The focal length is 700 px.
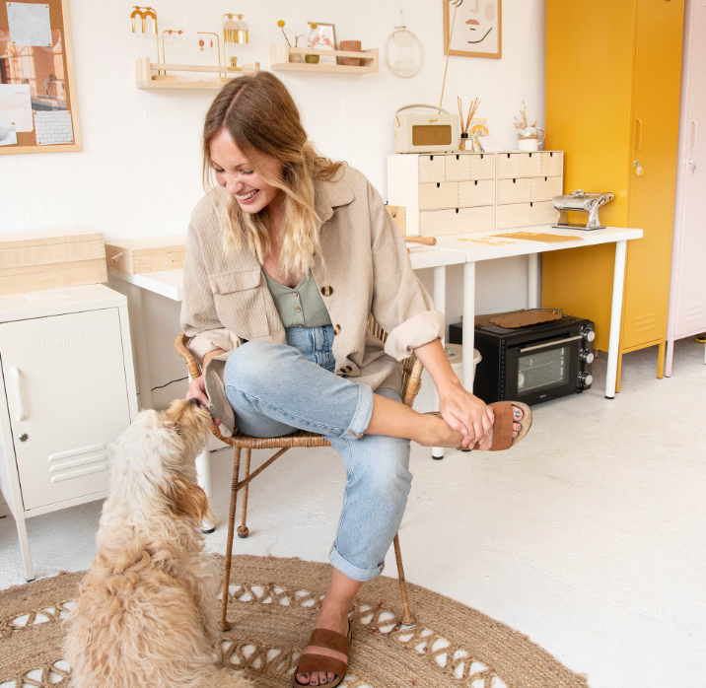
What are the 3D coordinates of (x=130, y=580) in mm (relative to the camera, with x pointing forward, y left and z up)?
(1111, 351, -372)

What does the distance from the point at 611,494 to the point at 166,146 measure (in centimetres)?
192

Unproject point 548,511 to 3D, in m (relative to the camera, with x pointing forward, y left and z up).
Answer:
(2.16, -0.60, -0.51)

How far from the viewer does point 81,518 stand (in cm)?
220

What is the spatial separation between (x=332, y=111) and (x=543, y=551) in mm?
1868

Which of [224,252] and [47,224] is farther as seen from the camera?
[47,224]

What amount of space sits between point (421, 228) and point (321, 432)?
166cm

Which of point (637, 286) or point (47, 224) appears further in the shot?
point (637, 286)

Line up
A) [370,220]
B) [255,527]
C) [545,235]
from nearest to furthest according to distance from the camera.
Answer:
[370,220] < [255,527] < [545,235]

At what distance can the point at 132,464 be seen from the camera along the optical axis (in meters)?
1.19

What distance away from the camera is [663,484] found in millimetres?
2316

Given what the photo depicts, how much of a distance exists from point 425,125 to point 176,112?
102cm

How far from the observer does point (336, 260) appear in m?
1.64

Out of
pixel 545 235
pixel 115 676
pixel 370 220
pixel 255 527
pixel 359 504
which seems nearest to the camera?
pixel 115 676

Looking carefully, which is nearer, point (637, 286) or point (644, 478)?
point (644, 478)

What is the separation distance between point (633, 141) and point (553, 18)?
75cm

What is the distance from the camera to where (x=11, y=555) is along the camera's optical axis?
201 cm

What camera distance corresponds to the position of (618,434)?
2.76 m

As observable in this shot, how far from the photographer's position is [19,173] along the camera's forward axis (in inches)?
88.1

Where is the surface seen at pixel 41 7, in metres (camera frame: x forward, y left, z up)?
(2.17, 0.96, 1.04)

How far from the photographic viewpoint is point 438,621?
1647mm

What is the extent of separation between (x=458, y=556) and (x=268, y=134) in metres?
1.21

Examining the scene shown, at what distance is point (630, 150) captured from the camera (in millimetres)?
3055
